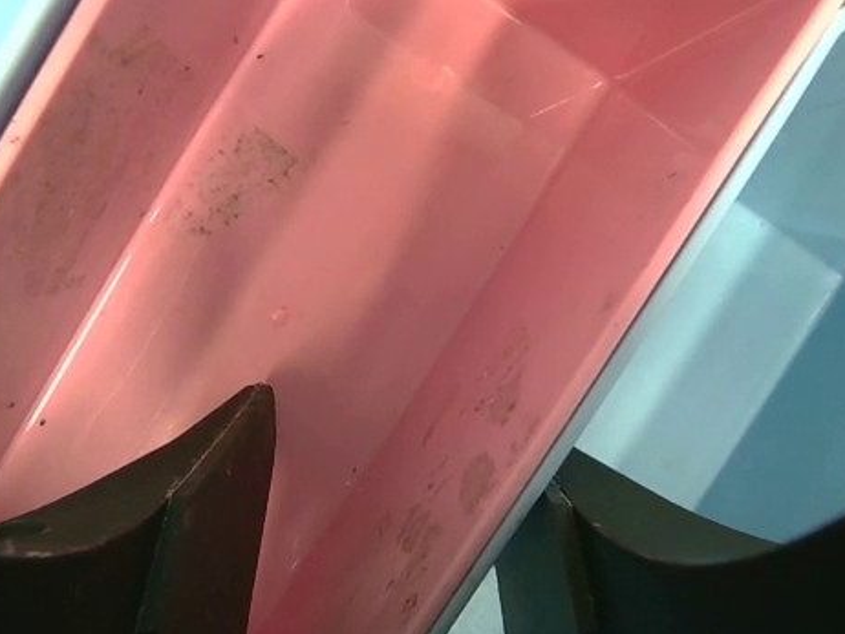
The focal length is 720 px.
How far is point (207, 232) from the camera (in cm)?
15.1
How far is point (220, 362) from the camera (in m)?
0.155
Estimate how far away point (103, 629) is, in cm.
6.1
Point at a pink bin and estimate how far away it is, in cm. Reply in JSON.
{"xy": [374, 147], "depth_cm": 15.4}
